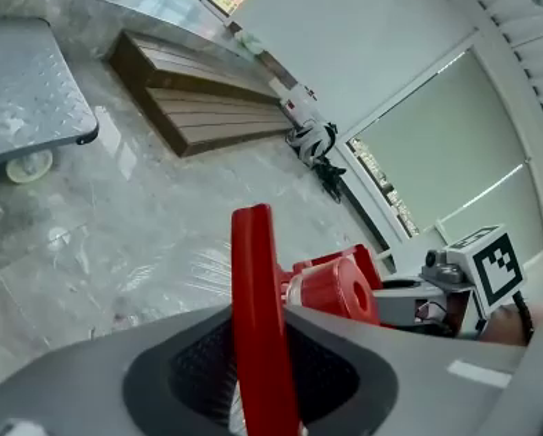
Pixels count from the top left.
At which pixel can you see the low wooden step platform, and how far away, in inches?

(197, 102), 37.5 inches

